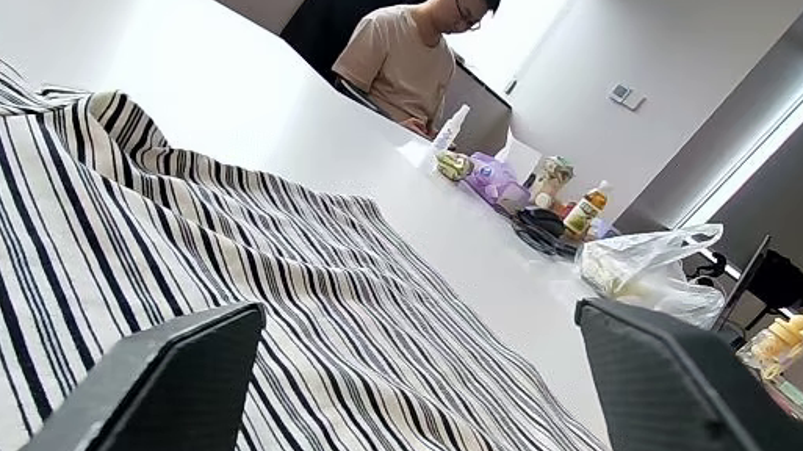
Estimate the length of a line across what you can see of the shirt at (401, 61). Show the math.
Real size ~ 40.6 cm
Edges: (358, 27), (443, 95)
Size in the image = sqrt((443 - 358)**2 + (95 - 27)**2) = 109 px
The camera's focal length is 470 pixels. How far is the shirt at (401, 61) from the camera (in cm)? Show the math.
Depth = focal length * real size / size in the image = 470 * 40.6 / 109 = 175.1 cm
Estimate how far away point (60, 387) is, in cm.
14.6
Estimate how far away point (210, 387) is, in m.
0.08
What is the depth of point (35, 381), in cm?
14.3
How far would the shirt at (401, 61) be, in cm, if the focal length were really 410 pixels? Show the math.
Depth = focal length * real size / size in the image = 410 * 40.6 / 109 = 152.7 cm
